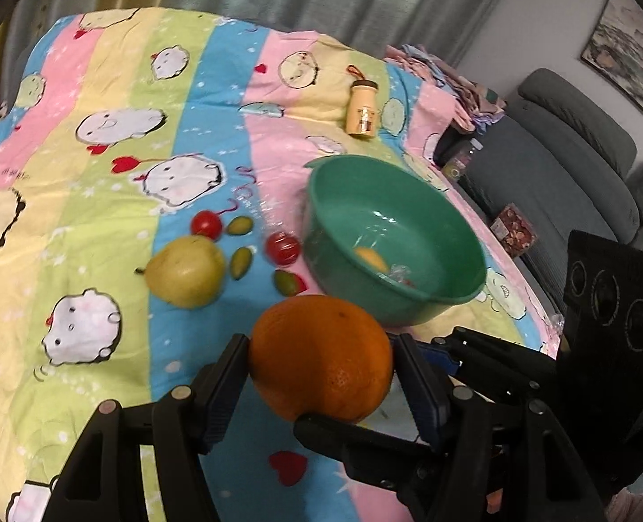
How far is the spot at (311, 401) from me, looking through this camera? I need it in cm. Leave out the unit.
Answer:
9.0
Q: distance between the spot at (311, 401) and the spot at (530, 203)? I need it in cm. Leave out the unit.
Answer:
83.3
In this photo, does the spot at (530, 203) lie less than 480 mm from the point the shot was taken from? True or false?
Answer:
false
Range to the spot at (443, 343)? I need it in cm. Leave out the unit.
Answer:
13.5
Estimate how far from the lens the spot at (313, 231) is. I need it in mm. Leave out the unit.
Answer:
230
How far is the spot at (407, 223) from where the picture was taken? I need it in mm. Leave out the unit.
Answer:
354
